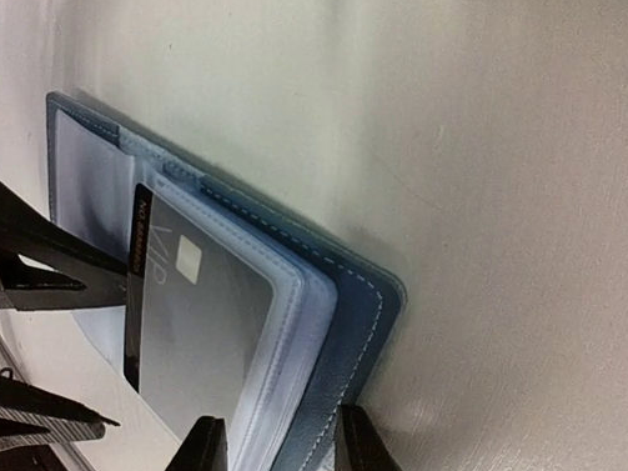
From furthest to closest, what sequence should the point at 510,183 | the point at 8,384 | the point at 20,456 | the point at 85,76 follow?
the point at 20,456
the point at 85,76
the point at 8,384
the point at 510,183

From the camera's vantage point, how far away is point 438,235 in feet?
0.251

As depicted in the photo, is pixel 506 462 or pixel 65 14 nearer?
pixel 506 462

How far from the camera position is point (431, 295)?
80 millimetres

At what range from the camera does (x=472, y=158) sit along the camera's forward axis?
0.069m

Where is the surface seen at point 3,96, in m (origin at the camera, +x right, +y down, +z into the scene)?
(-0.202, -0.090, 0.219)

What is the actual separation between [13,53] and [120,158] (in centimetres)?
16.4

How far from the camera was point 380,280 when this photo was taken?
8.4 cm

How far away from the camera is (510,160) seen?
0.215ft

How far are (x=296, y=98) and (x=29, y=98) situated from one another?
0.595 ft

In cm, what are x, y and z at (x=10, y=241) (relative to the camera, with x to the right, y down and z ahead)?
(-10.1, 0.3, 11.9)

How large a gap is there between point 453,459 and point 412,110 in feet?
0.244

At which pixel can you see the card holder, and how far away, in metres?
(351,302), 0.087 metres

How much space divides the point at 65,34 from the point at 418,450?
0.640 feet

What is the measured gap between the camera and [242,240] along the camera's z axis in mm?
95

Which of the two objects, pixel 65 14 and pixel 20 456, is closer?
pixel 65 14

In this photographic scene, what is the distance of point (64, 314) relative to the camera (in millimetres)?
213

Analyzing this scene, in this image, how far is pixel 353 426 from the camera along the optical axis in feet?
0.276
